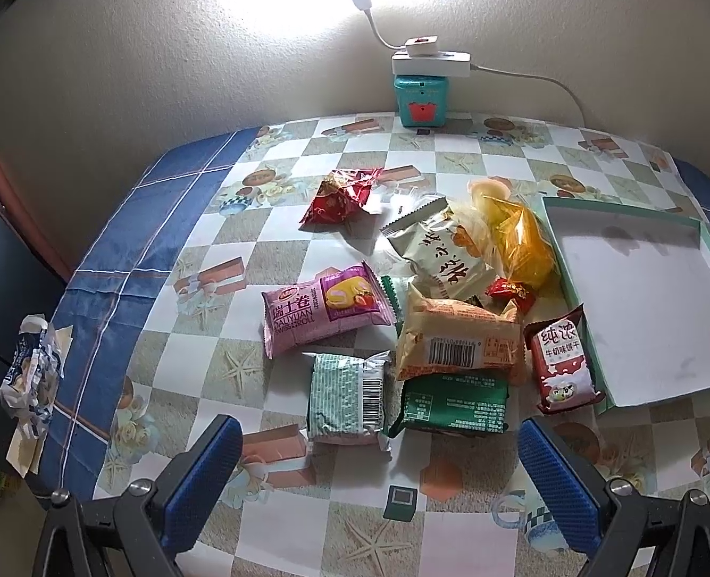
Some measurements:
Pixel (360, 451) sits 21.3 centimetres from the camera.
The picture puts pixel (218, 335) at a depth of 29.6 centimetres.
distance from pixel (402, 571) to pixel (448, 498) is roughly 6.2 centimetres
